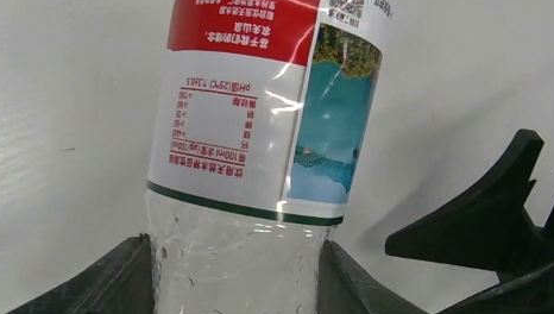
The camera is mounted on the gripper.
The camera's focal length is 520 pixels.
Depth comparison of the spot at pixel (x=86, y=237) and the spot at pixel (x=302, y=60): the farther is the spot at pixel (x=86, y=237).
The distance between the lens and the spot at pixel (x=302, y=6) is 12.5 centimeters.
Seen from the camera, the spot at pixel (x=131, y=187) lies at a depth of 31.9 centimeters.
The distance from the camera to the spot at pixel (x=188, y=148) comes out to 12.9 centimeters.
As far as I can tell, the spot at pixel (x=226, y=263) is 12.9 centimeters from the camera.
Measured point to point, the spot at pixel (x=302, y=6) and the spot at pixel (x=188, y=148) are 4.4 centimeters apart.
